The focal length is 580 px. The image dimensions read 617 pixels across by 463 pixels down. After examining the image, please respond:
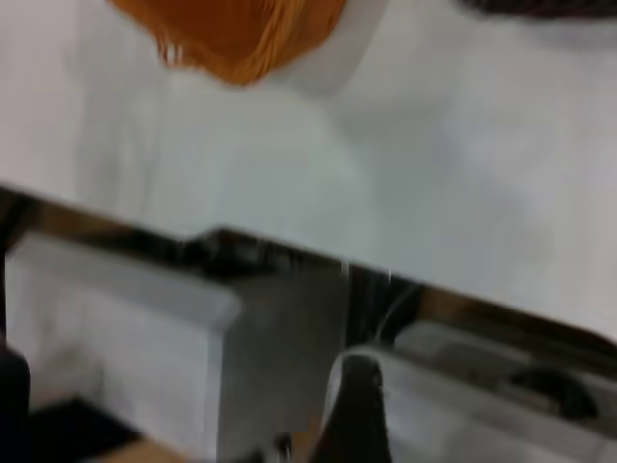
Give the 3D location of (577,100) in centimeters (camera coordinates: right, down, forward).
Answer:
(16.2, -8.0, 34.9)

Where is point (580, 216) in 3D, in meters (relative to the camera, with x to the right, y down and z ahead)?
(0.164, -0.012, 0.350)

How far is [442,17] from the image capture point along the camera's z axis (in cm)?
39.7

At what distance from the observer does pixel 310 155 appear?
0.465m

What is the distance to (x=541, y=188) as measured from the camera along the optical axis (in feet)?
1.193

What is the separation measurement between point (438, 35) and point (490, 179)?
105 millimetres

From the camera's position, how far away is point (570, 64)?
351mm

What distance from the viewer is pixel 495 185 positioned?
381 millimetres

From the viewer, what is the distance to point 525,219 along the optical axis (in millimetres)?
370

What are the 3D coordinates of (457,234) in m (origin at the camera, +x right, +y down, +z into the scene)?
(0.104, -0.001, 0.398)

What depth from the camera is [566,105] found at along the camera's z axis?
0.353 meters

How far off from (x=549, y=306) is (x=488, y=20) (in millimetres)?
185

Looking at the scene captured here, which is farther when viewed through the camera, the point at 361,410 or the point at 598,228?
the point at 598,228

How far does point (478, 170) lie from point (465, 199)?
0.069ft

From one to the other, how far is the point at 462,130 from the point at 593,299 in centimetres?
13.3

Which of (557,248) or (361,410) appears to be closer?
(361,410)

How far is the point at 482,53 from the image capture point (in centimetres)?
38.3

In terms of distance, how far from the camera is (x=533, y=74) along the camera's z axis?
365mm

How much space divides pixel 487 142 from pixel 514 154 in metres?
0.020

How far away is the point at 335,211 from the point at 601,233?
0.604 feet

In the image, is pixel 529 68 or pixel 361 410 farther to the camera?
pixel 529 68
